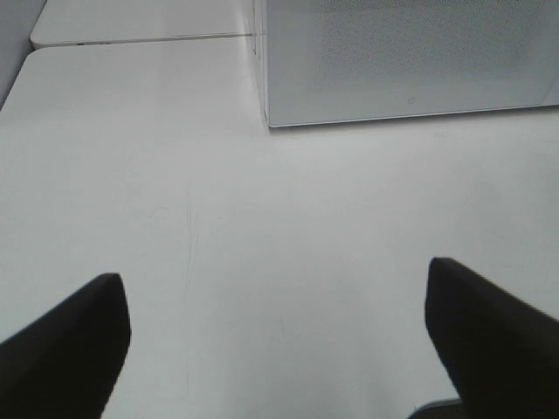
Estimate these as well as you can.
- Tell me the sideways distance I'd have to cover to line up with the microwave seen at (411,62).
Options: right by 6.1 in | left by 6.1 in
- right by 6.1 in
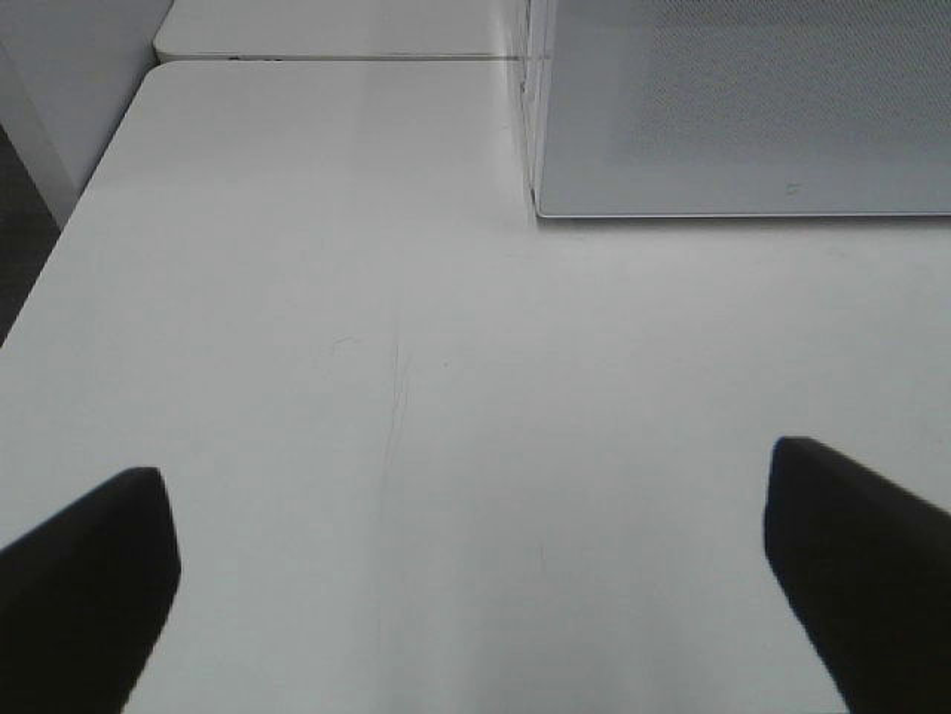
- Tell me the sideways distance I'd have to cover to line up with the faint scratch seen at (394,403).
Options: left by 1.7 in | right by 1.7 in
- left by 1.7 in
